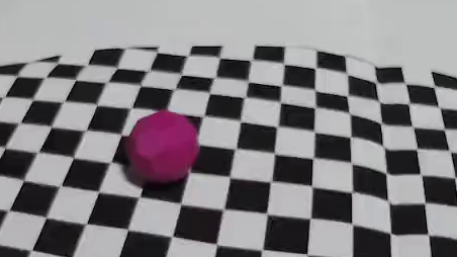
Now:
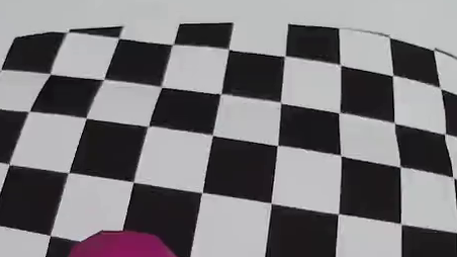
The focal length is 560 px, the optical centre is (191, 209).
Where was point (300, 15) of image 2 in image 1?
[262, 43]
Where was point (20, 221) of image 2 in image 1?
[103, 130]
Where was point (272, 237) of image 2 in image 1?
[239, 137]
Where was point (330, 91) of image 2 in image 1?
[276, 78]
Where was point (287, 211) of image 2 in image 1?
[248, 127]
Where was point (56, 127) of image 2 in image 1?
[123, 91]
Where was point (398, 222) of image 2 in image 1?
[311, 133]
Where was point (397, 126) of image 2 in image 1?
[315, 93]
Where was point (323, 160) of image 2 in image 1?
[269, 107]
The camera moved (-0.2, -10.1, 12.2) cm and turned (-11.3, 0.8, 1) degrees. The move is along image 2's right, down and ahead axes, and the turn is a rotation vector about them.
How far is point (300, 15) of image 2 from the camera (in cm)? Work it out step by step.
Same point in image 1: (262, 43)
Lens distortion: too large to triangulate
Depth ~ 19.7 cm
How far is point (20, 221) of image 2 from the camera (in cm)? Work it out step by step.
Same point in image 1: (103, 130)
Lens distortion: too large to triangulate
Depth ~ 15.6 cm
